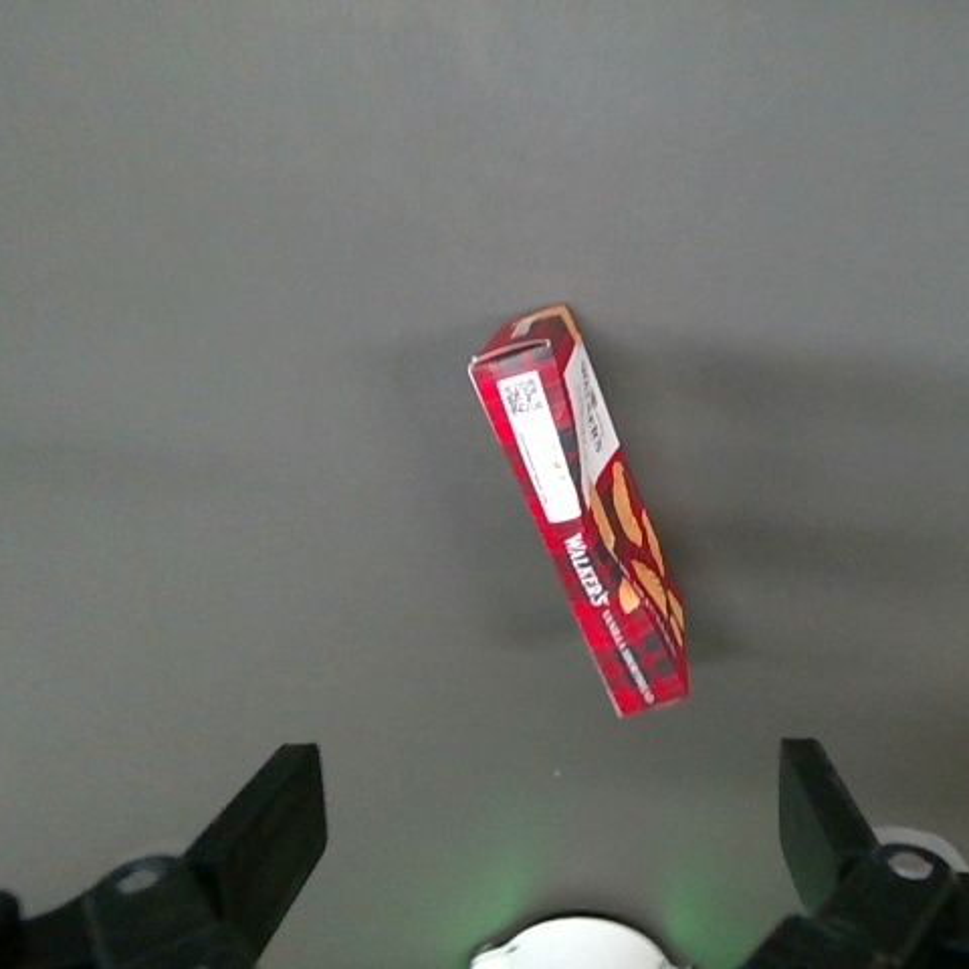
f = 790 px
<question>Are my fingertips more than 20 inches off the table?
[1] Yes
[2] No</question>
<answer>[2]</answer>
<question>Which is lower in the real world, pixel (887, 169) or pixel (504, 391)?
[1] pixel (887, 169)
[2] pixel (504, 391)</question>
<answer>[1]</answer>
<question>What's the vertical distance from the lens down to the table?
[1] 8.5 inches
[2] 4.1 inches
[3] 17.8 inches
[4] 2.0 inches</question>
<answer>[3]</answer>
